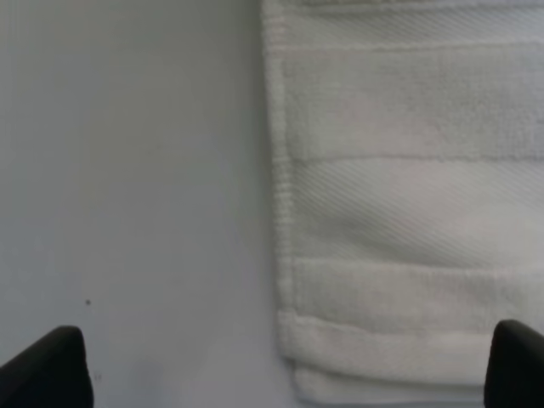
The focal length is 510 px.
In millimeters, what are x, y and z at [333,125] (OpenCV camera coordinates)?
(17, -23, 142)

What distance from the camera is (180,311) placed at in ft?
0.56

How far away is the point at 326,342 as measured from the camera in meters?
0.16

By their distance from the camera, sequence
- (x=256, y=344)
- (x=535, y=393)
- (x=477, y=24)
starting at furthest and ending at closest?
(x=256, y=344) > (x=477, y=24) > (x=535, y=393)

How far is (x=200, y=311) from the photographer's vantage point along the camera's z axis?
16.8 centimetres

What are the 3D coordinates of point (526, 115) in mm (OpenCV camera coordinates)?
(67, -24, 136)

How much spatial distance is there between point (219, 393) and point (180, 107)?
9.5 cm

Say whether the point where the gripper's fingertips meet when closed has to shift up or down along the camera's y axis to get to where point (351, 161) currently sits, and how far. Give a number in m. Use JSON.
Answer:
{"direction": "up", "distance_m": 0.044}

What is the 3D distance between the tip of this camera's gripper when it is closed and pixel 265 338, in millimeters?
48

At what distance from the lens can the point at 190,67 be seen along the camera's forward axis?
0.15 meters

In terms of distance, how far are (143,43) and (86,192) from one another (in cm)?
5.0

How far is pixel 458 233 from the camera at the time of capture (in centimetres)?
14.4

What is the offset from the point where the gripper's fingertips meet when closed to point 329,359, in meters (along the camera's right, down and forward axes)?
(0.013, 0.015, 0.037)

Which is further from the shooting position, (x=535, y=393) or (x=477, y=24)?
(x=477, y=24)

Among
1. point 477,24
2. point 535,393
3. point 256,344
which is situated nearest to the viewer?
point 535,393

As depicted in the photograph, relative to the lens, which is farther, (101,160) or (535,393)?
(101,160)

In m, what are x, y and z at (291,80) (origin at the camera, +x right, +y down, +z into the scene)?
(0.006, -0.035, 0.142)

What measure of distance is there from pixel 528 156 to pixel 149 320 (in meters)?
0.12

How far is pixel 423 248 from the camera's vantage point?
0.15m

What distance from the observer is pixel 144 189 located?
0.16 m

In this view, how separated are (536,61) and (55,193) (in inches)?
5.68

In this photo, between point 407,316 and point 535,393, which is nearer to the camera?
point 535,393

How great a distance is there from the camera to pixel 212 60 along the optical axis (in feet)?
0.49

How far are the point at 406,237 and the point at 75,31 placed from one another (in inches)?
4.46

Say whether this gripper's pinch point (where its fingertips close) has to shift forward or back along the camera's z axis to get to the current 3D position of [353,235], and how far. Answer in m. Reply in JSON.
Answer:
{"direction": "forward", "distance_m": 0.028}

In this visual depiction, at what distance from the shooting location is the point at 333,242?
0.15 metres

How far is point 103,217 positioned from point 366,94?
0.09 metres
